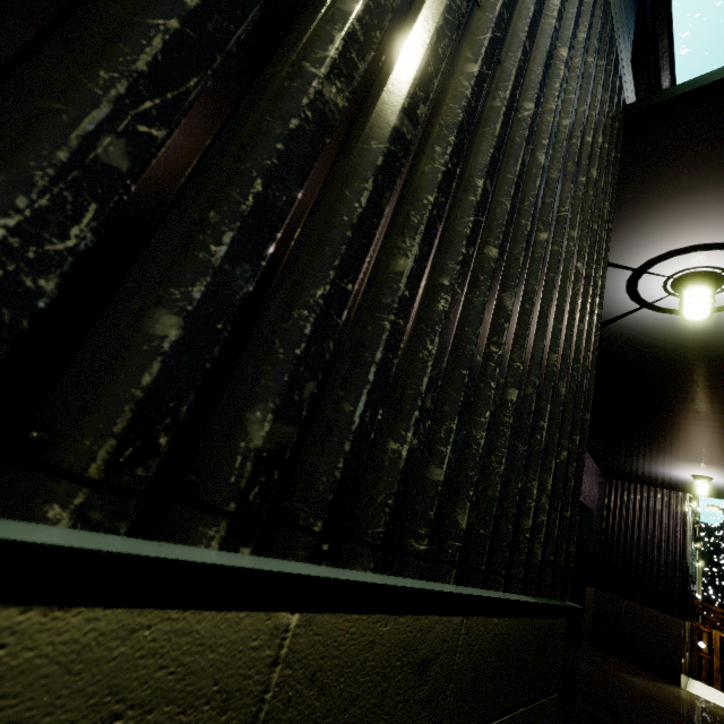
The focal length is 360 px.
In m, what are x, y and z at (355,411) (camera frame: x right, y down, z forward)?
(-0.01, 0.09, 0.64)

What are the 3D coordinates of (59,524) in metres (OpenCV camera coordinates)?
(-0.29, 0.16, 0.35)

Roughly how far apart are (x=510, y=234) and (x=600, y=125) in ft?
5.40

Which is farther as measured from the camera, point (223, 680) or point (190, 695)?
point (223, 680)

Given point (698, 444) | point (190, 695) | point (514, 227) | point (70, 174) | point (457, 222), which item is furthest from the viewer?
point (698, 444)

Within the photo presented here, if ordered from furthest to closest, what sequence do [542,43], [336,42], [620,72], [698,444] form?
1. [698,444]
2. [620,72]
3. [542,43]
4. [336,42]

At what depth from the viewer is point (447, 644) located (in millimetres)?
869

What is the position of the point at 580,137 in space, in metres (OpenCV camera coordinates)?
(1.08, -1.11, 1.79)

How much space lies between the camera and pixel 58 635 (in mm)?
347

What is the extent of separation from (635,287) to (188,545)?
17.2 feet

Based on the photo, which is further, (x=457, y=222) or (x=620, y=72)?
(x=620, y=72)

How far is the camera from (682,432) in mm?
7254

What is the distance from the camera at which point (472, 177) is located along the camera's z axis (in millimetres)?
959

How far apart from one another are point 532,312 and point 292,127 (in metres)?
1.05

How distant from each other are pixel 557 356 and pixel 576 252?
1.92 ft

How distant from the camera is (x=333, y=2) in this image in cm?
60

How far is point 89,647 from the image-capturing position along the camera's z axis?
1.20ft

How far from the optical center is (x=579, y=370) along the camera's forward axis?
5.82ft

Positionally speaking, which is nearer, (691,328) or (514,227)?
(514,227)

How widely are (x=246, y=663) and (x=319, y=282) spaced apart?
550 mm

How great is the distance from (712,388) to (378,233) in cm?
728

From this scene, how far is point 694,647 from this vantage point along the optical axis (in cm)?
1398

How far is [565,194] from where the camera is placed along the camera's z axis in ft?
5.21
